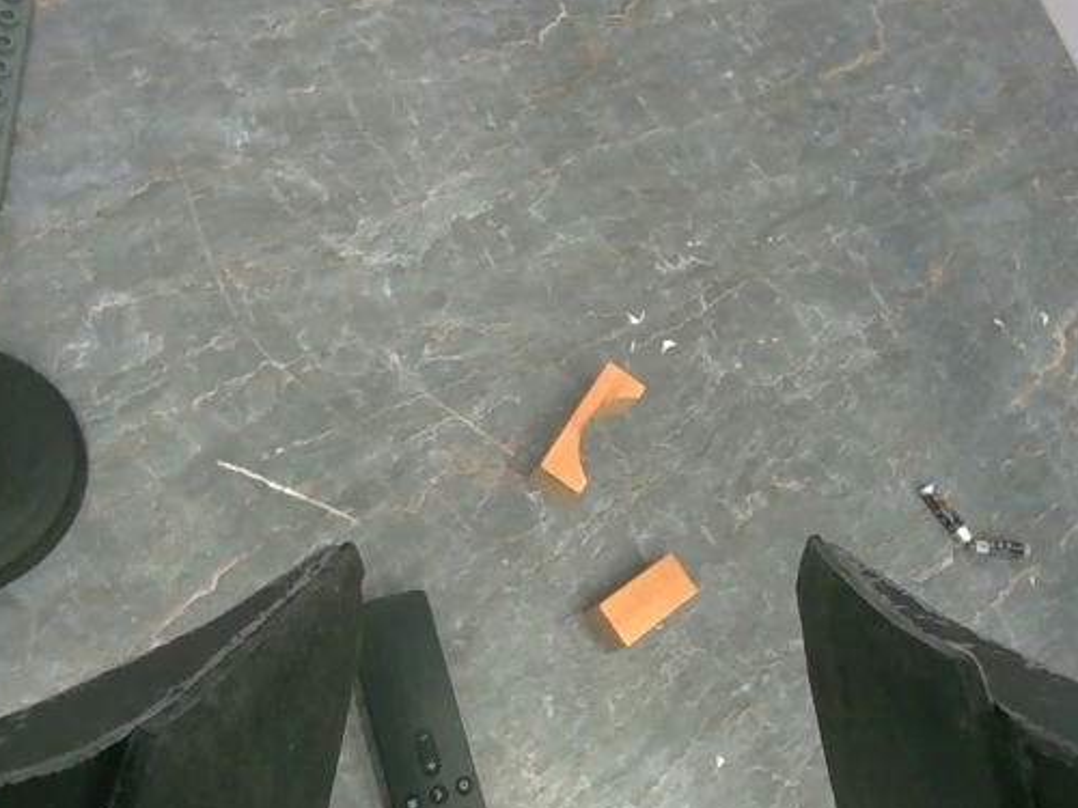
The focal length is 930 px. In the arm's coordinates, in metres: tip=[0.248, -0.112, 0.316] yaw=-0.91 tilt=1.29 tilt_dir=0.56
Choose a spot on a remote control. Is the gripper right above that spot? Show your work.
Remote control: pixel (432, 798)
Where the gripper would land: (360, 737)
Error right in the picture ≈ 0.032 m
Error up in the picture ≈ -0.025 m
Picture right, in the arm's axes = (cos(yaw), sin(yaw)) = (cos(-0.91), sin(-0.91)) = (0.614, -0.790)
Picture up, in the arm's axes = (-sin(yaw), cos(yaw)) = (0.790, 0.614)
Move = error right × picture right + error up × picture up = 0.032 × (0.614, -0.790) + (-0.025) × (0.790, 0.614) = (0.000, -0.041) m
Goal = tip + move = (0.248, -0.112) + (0.000, -0.041) = (0.248, -0.153) m
Distance to move = √(0.000² + (-0.041)²) = 0.041 m
Lined up (within 0.02 m)? 0.041 ≥ 0.02, so no
